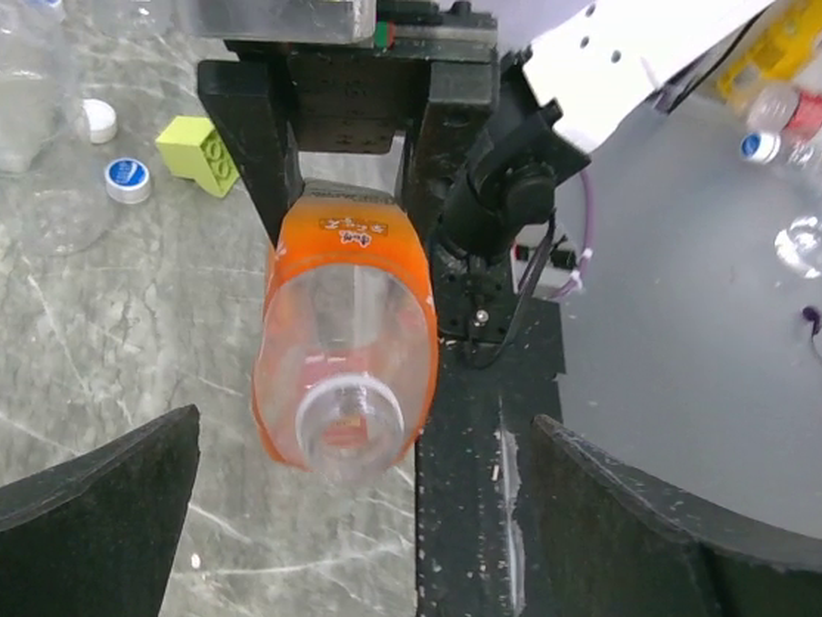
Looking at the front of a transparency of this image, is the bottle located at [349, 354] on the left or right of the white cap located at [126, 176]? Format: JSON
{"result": "right"}
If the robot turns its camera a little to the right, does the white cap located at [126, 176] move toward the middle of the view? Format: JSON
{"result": "no"}
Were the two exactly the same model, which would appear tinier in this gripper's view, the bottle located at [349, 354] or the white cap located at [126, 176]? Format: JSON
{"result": "the white cap"}
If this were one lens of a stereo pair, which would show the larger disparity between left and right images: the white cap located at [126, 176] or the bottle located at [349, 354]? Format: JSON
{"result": "the bottle"}
